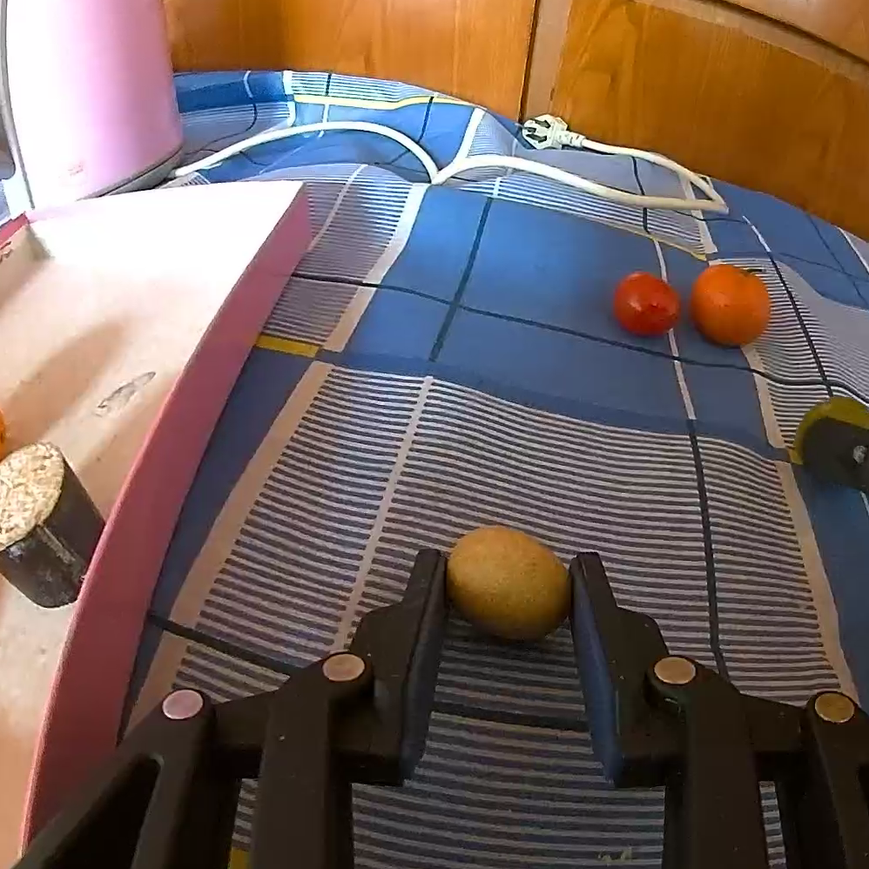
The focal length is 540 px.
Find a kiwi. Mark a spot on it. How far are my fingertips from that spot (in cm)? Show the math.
Where the fingertips would meet: pixel (505, 565), depth ~ 13.1 cm
Kiwi: pixel (508, 595), depth ~ 10.6 cm
Ahead = object depth - fingertip depth = 10.6 - 13.1 = -2.5 cm
Right of the fingertips ~ 0.1 cm
Down from the fingertips ~ 0.0 cm
Total distance = sqrt(ahead**2 + right**2 + down**2) = sqrt((-2.5)**2 + 0.1**2 + 0.0**2) = 2.5 cm
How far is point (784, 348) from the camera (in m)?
0.24
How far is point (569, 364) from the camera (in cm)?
20.2
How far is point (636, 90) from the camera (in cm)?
37.2
